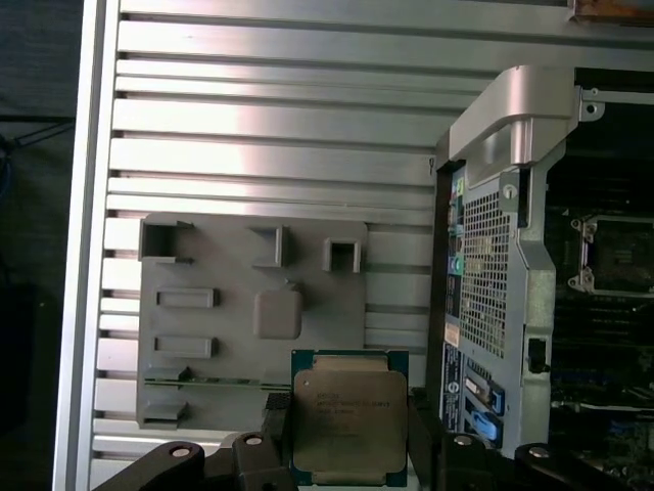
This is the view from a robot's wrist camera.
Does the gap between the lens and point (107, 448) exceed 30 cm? yes
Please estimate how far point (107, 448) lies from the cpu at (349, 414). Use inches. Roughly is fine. roughly 14 in
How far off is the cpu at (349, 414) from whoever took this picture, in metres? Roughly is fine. roughly 0.15 m
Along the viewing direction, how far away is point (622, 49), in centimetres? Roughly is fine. roughly 41 cm
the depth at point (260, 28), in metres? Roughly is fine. roughly 0.41 m
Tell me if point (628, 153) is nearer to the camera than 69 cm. yes
